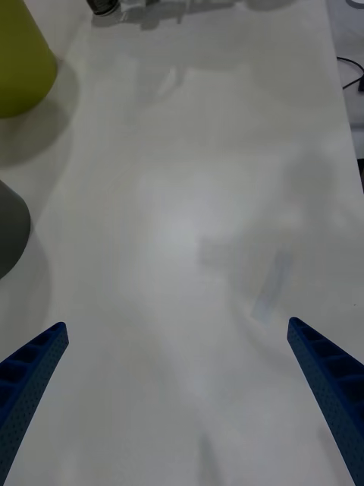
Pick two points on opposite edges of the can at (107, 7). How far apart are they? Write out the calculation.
True size ≈ 4.3 cm
Edge pixels: (91, 7), (116, 7)
Apparent size = 116 - 91 = 25 px
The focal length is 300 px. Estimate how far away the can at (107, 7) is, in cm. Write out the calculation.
Distance from the camera = focal length × true size / apparent size = 300 × 4.3 / 25 = 51.6 cm
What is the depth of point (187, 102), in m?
0.435
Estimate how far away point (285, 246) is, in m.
0.342
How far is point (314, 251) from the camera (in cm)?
33.4
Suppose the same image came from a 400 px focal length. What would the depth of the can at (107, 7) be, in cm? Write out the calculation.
Distance from the camera = focal length × true size / apparent size = 400 × 4.3 / 25 = 68.8 cm
